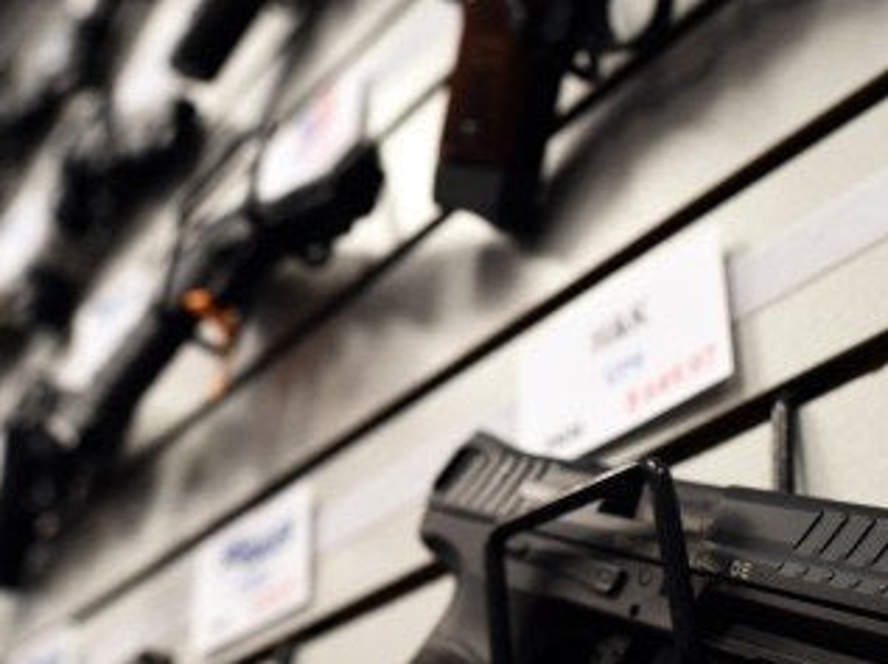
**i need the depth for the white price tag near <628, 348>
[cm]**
Approx. 70.0 cm

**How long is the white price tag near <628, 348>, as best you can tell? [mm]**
Approx. 88 mm

